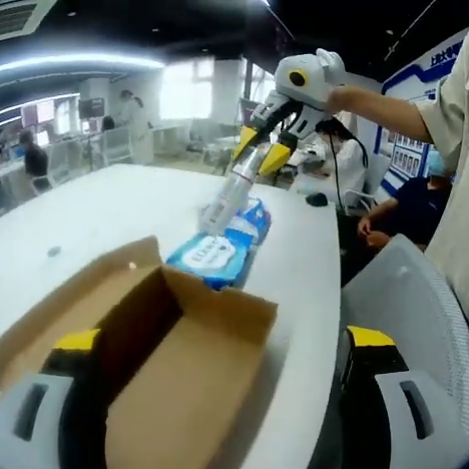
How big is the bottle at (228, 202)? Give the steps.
Real size ≈ 12.0 cm
Edges: (208, 233), (262, 152)
Apparent size = √((262 - 208)² + (233 - 152)²) = 97 px
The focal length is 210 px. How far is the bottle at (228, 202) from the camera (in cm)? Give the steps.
Distance from the camera = focal length · real size / apparent size = 210 · 12.0 / 97 = 26.0 cm
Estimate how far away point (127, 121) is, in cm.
304.4
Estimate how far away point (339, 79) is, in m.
0.18
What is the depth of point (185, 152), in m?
4.49
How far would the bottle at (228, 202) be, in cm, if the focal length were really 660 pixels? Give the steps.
Distance from the camera = focal length · real size / apparent size = 660 · 12.0 / 97 = 81.6 cm
